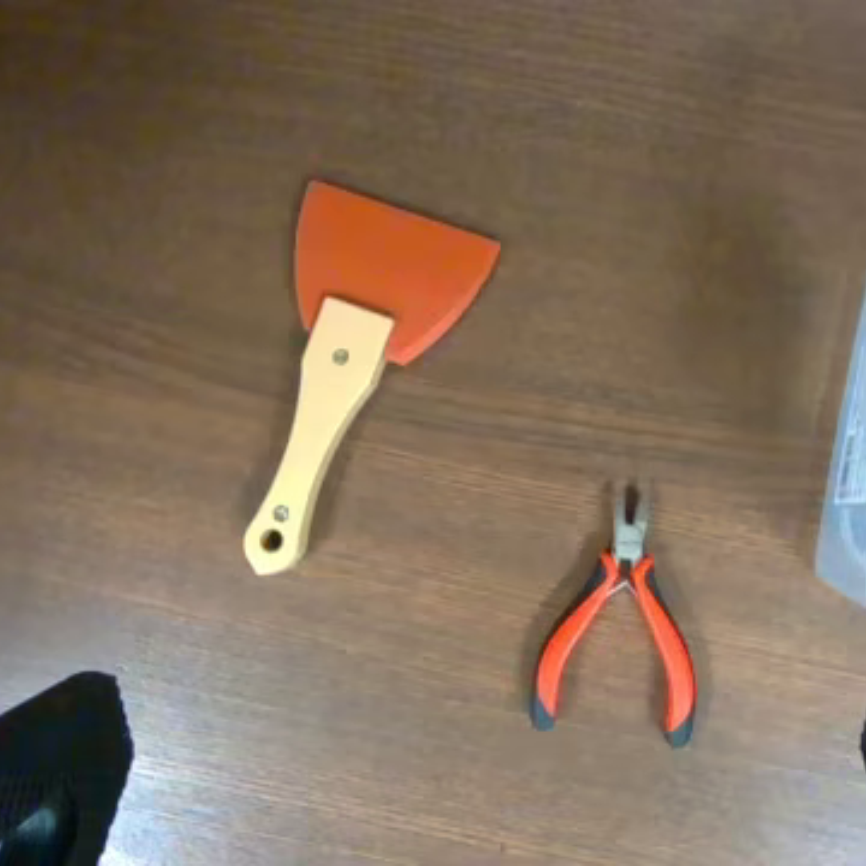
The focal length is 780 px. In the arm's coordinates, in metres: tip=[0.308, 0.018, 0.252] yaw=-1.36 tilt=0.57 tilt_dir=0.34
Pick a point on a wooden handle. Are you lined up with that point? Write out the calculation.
Wooden handle: pixel (362, 340)
Spot straight below the gripper: (547, 574)
Error right in the image: about -0.085 m
Error up in the image: about 0.105 m
Image right, in the arm's axes = (cos(yaw), sin(yaw)) = (cos(-1.36), sin(-1.36)) = (0.209, -0.978)
Image up, in the arm's axes = (-sin(yaw), cos(yaw)) = (0.978, 0.209)
Move = error right * image right + error up * image up = -0.085 * (0.209, -0.978) + 0.105 * (0.978, 0.209) = (0.085, 0.105) m
Target = tip + move = (0.308, 0.018) + (0.085, 0.105) = (0.393, 0.123) m
Length of the move = sqrt(0.085^2 + 0.105^2) = 0.135 m
Lined up (within 0.02 m)? 0.135 >= 0.02, so no
